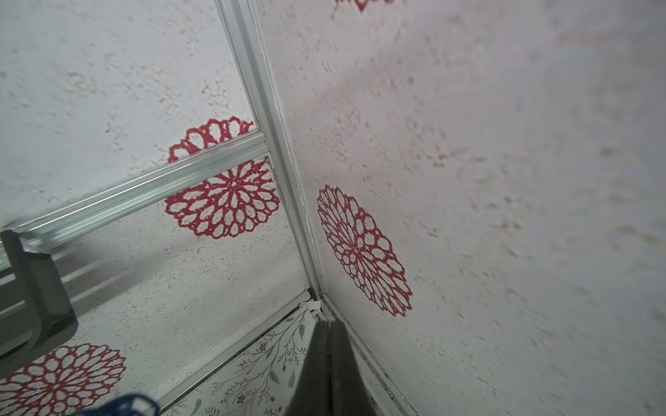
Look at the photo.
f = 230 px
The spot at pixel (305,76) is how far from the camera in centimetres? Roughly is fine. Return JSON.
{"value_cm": 24}
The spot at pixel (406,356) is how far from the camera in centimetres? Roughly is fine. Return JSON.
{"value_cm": 38}
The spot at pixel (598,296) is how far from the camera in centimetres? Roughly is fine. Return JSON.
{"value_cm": 12}
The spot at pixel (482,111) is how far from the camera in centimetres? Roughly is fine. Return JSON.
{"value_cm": 12}
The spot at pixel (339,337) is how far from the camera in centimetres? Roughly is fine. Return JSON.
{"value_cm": 8}
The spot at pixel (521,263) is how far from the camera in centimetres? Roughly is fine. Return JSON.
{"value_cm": 14}
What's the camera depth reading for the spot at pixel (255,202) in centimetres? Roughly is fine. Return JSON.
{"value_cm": 45}
